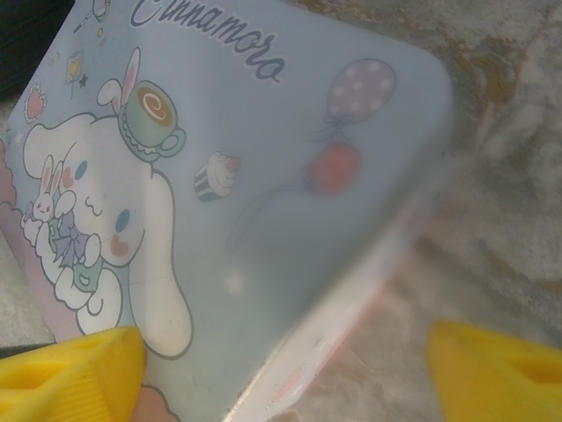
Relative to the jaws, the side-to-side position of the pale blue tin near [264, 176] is five millimetres to the left.
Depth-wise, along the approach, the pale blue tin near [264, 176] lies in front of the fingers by fifteen millimetres.
